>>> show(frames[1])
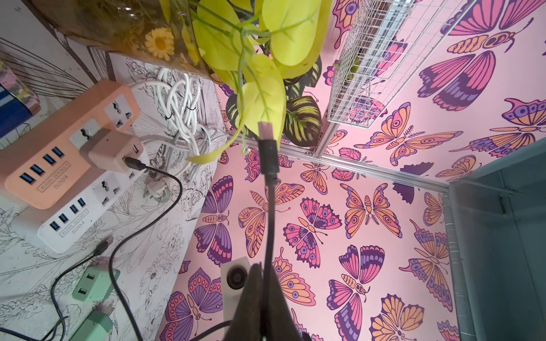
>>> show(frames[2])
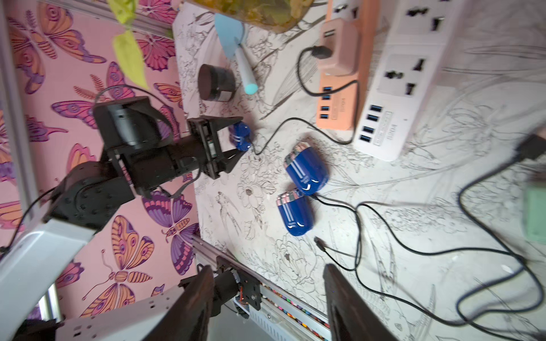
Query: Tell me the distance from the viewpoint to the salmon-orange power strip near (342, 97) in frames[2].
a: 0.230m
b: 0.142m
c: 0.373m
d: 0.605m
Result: a
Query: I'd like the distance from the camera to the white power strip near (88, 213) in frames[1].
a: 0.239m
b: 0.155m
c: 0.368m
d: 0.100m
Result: a
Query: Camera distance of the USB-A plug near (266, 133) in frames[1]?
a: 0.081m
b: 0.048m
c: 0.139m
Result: a
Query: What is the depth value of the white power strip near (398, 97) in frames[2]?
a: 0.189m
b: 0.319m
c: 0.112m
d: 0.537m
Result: a
